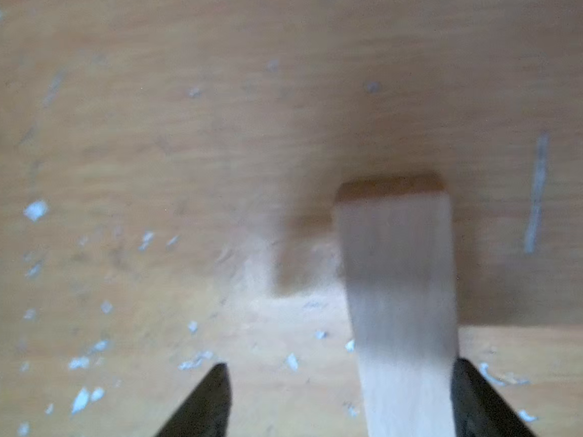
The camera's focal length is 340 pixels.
the narrow pale plank seen at (416, 270) forward separation from the jaw tips along the gripper's pointing direction (cm): 0.7
the narrow pale plank seen at (416, 270) lateral displacement from the jaws (cm; count right as positive): +2.1
the narrow pale plank seen at (416, 270) above/below tool axis (wrist cam) (cm; count down as positive): -3.1
